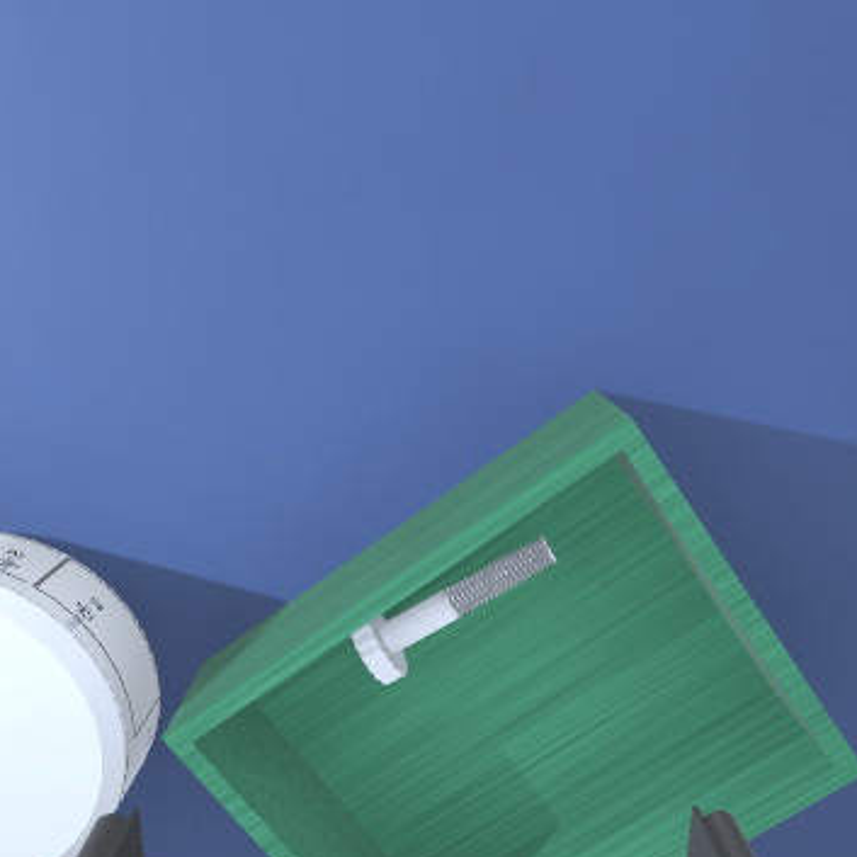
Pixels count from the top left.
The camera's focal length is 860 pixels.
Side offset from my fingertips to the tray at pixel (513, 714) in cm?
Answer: Probably 2.6 cm to the right.
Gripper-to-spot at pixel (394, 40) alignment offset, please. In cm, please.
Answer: Approximately 0.4 cm to the left and 11.5 cm up.
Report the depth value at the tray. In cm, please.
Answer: The tray sits about 22.8 cm away.
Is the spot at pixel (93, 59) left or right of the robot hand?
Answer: It's left for the spot at pixel (93, 59).
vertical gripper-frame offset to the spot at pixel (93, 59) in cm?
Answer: Shift 11.1 cm up to line up.
